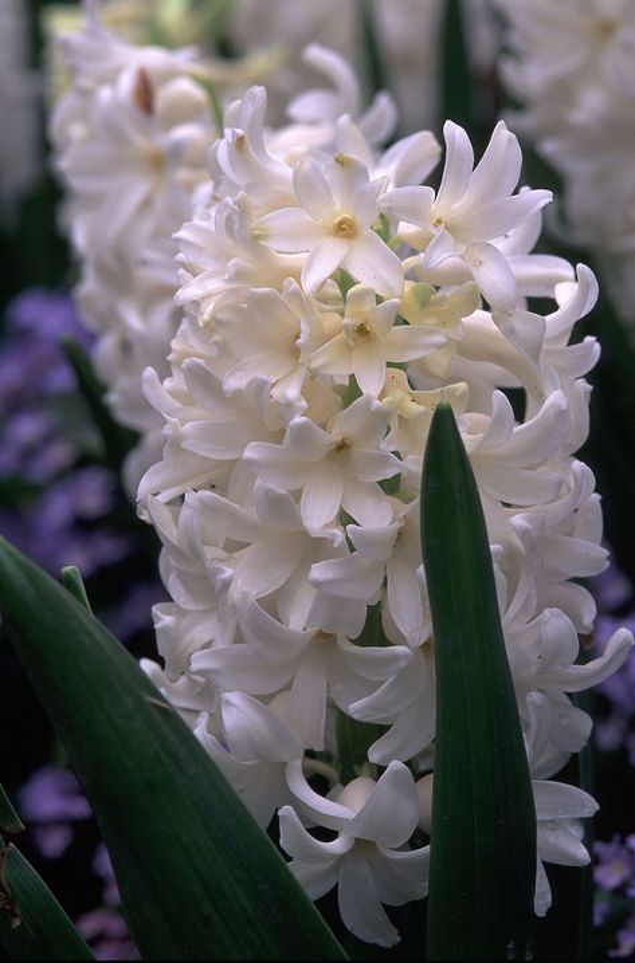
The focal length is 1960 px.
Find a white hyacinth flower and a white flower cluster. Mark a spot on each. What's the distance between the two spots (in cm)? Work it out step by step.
White hyacinth flower: at (347, 472), depth ≈ 33.7 cm
White flower cluster: at (130, 205), depth ≈ 48.9 cm
Offset across the image ≈ 8.5 cm
Depth offset = 48.9 - 33.7 = 15.2 cm
Distance = √(offset across the image² + depth offset²) = √(8.5² + 15.2²) = 17.4 cm
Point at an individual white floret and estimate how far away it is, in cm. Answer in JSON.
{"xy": [360, 849], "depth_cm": 34.1}
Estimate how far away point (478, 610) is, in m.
0.319
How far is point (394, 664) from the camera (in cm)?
33.2
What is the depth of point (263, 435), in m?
0.342
